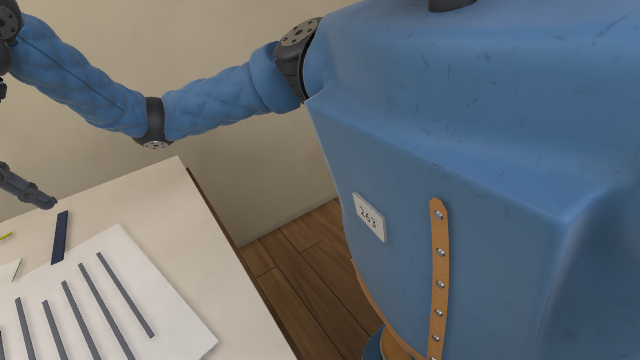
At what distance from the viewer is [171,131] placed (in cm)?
55.9

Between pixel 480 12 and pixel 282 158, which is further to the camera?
pixel 282 158

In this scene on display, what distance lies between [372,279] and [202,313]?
29.8 centimetres

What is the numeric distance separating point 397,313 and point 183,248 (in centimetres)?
47.7

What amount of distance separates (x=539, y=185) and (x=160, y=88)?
133.5 centimetres

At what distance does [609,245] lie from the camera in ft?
0.678

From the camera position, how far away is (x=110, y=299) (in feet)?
1.989

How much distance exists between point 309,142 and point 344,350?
0.994 metres

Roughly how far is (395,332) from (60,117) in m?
1.272

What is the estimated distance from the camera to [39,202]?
1.227 ft

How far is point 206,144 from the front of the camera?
1434 millimetres

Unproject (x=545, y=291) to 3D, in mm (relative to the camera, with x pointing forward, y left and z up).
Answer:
(222, -154, -76)

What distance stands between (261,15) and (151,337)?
1.234 metres

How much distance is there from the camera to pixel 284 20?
1393 mm

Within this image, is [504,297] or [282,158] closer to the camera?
[504,297]

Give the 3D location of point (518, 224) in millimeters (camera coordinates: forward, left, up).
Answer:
(206, -126, -28)

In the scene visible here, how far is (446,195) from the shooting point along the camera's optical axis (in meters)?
0.254

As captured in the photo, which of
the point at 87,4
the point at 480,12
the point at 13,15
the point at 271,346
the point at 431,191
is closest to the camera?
the point at 480,12

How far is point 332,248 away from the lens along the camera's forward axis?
1666mm

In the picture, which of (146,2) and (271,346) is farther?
(146,2)

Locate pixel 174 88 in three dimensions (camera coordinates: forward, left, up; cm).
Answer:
(127.3, 57.1, 35.9)

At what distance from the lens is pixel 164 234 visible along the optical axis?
2.457 feet

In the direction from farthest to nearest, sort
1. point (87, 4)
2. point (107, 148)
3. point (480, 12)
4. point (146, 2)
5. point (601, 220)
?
point (107, 148) → point (146, 2) → point (87, 4) → point (480, 12) → point (601, 220)
